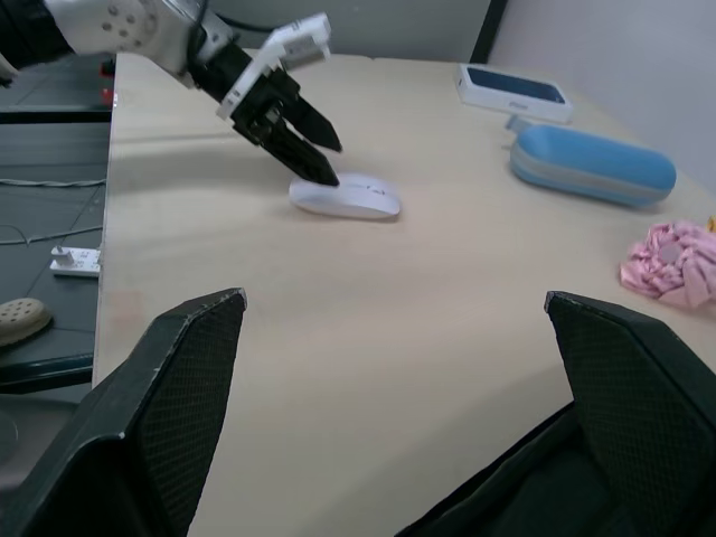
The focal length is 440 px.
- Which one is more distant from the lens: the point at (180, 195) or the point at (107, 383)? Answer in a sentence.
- Of the point at (180, 195) and the point at (107, 383), the more distant from the viewpoint is the point at (180, 195).
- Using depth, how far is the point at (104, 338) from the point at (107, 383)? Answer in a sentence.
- The Euclidean distance from the point at (104, 338) to the point at (107, 383) measures 0.236 m.
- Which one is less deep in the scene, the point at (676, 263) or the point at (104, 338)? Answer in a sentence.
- In the depth comparison of the point at (676, 263) and the point at (104, 338), the closer one is the point at (104, 338).
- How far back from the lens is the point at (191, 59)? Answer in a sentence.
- The point at (191, 59) lies at roughly 0.371 m from the camera.
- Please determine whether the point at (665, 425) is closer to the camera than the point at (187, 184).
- yes
